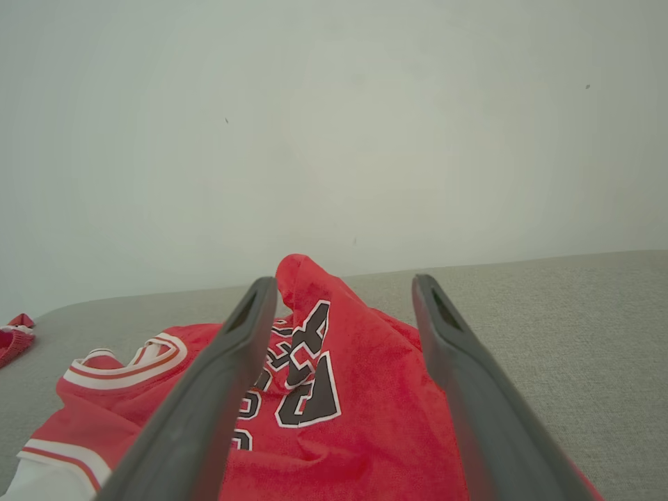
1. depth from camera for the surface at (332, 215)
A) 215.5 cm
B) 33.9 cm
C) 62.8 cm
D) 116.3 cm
C) 62.8 cm
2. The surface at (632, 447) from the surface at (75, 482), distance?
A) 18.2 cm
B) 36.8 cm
B) 36.8 cm
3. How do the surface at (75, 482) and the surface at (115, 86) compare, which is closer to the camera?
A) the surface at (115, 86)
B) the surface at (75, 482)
B) the surface at (75, 482)
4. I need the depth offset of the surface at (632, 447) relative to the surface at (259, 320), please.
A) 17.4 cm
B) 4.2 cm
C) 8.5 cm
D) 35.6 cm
C) 8.5 cm
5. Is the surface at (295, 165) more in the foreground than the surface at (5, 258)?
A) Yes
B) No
A) Yes
